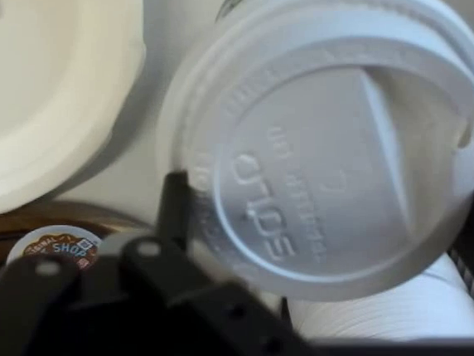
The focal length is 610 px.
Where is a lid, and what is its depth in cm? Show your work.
Location: (331, 129)
Edges: (187, 52), (466, 212)
Apparent size = sqrt((466 - 187)**2 + (212 - 52)**2) = 322 px
True size ~ 8.3 cm
Distance from the camera = focal length * true size / apparent size = 610 * 8.3 / 322 = 15.7 cm
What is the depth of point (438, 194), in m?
0.157
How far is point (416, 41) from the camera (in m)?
0.138
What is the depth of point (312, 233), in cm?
16.0
